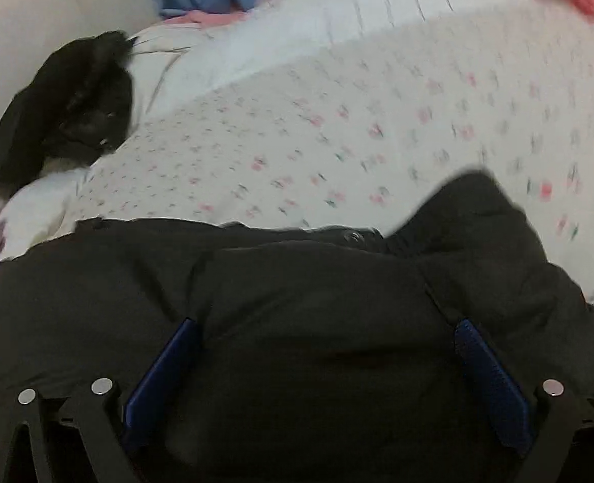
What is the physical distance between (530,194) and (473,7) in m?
0.392

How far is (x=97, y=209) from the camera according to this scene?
1.464 ft

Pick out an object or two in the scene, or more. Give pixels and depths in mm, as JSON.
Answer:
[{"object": "cherry sheet", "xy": [429, 115], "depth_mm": 243}]

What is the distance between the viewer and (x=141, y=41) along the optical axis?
0.662 meters

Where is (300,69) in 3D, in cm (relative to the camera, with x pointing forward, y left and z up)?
(41.3, -0.1, 25.1)

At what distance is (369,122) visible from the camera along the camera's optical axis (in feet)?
0.894

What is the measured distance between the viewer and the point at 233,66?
537mm

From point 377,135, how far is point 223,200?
15.8 centimetres

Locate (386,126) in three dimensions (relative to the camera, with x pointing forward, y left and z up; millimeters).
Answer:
(259, -79, 103)

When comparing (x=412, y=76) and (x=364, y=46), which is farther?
(x=364, y=46)

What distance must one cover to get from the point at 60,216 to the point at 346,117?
0.591 m

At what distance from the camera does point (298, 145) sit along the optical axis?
301 millimetres

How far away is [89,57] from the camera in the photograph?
52.7 cm

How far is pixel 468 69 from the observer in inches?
9.78

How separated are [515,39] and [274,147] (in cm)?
31.8

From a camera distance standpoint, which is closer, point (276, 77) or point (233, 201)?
point (233, 201)

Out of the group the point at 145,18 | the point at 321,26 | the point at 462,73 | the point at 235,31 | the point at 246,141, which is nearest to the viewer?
the point at 462,73

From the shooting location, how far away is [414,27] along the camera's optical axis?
35.1 centimetres
